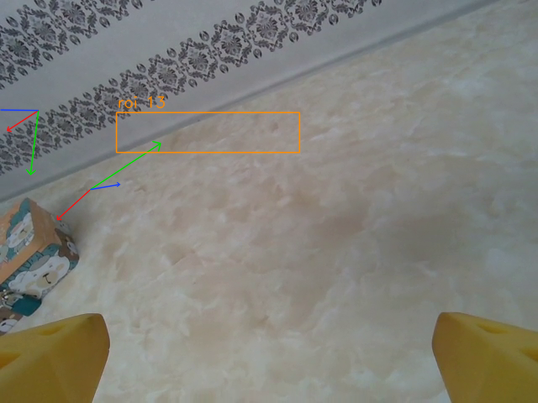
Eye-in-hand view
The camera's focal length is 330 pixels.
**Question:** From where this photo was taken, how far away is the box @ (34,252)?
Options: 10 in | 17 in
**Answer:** 17 in

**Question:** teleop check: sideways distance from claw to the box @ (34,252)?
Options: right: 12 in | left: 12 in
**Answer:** left: 12 in

